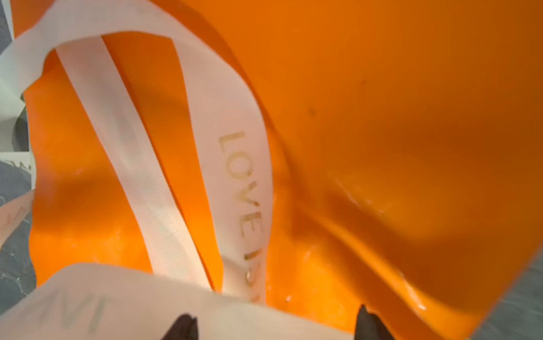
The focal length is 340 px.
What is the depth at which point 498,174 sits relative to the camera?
9.7 centimetres

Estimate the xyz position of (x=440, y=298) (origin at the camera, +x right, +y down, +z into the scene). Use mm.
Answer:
(54, 38, 113)

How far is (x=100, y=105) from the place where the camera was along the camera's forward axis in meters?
0.16

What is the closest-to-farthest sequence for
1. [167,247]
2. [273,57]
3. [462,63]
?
[462,63]
[273,57]
[167,247]

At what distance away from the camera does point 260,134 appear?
0.12 metres

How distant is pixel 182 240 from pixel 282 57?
0.09 m

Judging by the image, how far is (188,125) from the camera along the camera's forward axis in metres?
0.14

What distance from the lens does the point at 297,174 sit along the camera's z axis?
0.12 m

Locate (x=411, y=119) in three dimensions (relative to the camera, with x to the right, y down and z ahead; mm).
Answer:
(43, -15, 103)

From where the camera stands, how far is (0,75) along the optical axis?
0.677 feet

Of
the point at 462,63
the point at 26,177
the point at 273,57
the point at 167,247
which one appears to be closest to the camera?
the point at 462,63

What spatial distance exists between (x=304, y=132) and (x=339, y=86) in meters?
0.02

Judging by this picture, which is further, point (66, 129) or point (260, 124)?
point (66, 129)

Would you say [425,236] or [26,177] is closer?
[425,236]

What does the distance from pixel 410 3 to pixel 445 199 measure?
0.184 ft

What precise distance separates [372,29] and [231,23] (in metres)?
0.05

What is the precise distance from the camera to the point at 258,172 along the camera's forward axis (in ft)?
0.40

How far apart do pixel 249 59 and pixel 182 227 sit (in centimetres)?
7.9

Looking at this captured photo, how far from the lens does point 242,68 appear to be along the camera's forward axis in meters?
0.12

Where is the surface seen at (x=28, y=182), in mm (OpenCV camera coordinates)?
(-183, 8, 264)

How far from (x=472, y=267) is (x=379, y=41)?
2.79 inches

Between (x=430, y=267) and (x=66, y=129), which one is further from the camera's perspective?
(x=66, y=129)

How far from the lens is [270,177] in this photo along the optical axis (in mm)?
123
